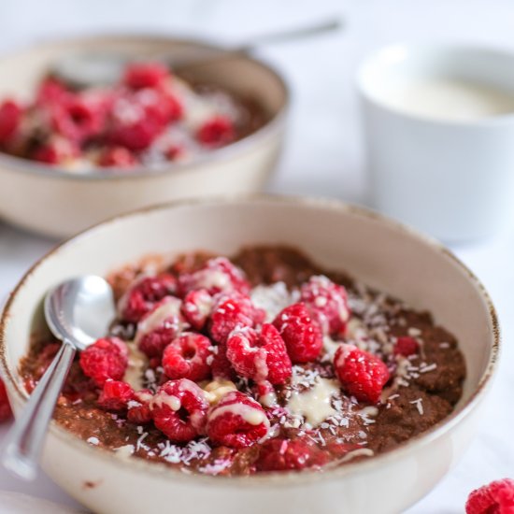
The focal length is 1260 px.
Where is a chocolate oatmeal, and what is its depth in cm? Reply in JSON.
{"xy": [253, 366], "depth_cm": 37.3}
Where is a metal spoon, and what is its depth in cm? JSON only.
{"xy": [175, 60], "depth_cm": 60.3}
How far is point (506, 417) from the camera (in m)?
0.41
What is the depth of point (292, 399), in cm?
37.4
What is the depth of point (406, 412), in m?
0.38
